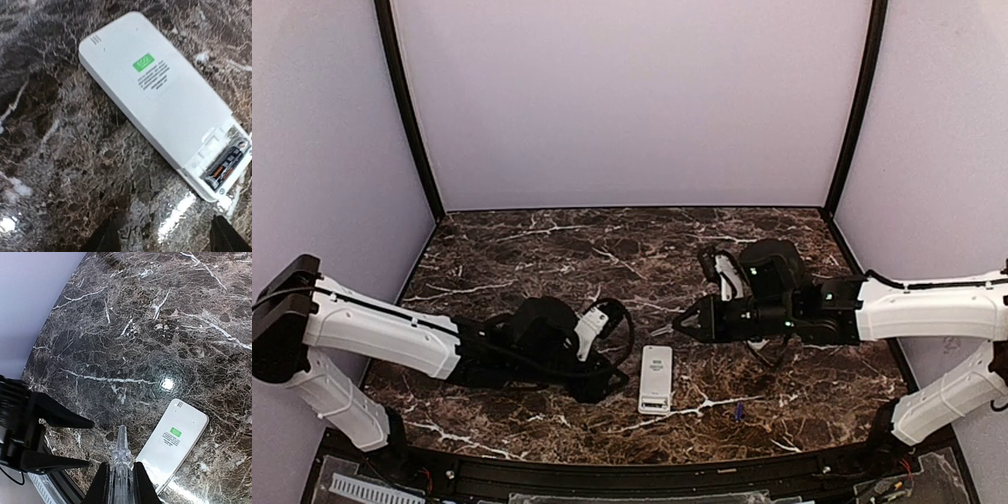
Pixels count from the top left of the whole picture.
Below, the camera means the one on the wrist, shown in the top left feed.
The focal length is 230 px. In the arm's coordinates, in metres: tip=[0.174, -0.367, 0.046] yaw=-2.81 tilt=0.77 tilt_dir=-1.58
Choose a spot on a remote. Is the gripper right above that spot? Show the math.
Remote: at (159, 94)
Where the gripper would land: (143, 213)
Gap right in the picture ≈ 0.006 m
Gap up in the picture ≈ 0.073 m
Picture right, in the arm's axes = (cos(yaw), sin(yaw)) = (cos(-2.81), sin(-2.81)) = (-0.946, -0.326)
Picture up, in the arm's axes = (-sin(yaw), cos(yaw)) = (0.326, -0.946)
Move = gap right · picture right + gap up · picture up = 0.006 · (-0.946, -0.326) + 0.073 · (0.326, -0.946) = (0.018, -0.071) m
Goal = tip + move = (0.174, -0.367) + (0.018, -0.071) = (0.192, -0.438) m
Length of the move = √(0.018² + (-0.071)²) = 0.073 m
Lined up (within 0.02 m)? 0.073 ≥ 0.02, so no
